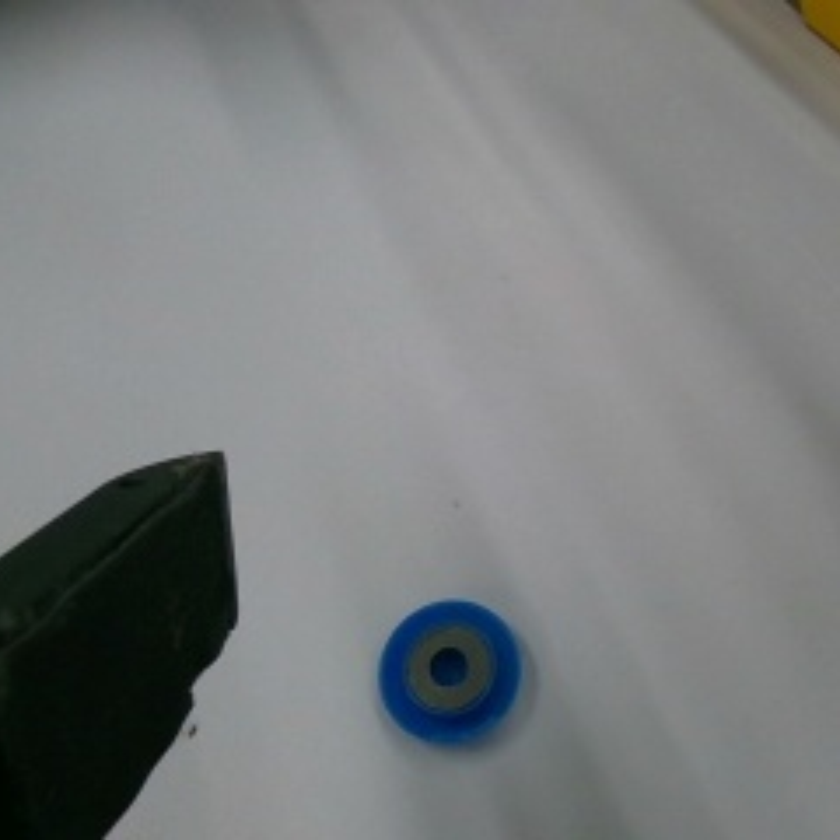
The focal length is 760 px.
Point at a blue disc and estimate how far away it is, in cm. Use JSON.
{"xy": [449, 663], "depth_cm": 16.4}
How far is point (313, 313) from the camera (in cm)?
22.1
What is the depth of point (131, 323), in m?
0.22
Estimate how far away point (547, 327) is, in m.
0.21
